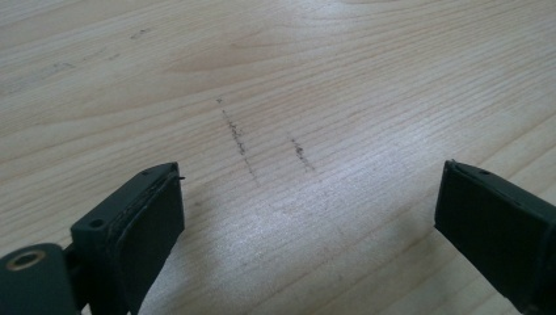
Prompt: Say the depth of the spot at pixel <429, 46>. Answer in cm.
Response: About 13.9 centimeters from the camera.

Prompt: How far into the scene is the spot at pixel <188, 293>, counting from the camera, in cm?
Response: I'd say 9.8 centimeters.

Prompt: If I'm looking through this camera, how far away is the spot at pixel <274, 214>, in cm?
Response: 10.8 centimeters from the camera.

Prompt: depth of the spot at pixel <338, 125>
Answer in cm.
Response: The depth is 12.3 centimeters.

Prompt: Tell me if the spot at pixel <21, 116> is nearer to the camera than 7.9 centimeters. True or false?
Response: False.

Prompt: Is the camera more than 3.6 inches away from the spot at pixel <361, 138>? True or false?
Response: True.

